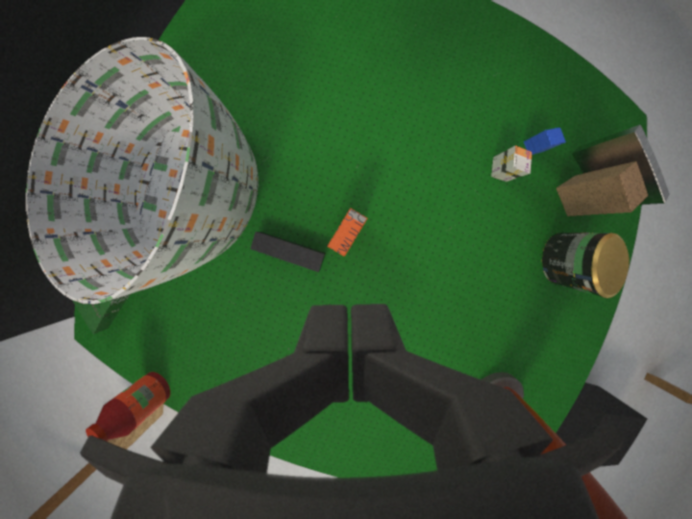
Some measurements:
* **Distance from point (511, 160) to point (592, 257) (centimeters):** 14.2
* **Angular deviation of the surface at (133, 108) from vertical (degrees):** 5
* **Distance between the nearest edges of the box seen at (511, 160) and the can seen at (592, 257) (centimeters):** 10.1
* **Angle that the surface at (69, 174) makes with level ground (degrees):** 87
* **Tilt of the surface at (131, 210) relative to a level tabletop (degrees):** 80
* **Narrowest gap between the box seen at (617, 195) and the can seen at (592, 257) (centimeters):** 2.6
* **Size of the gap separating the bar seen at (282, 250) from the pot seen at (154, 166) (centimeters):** 1.7
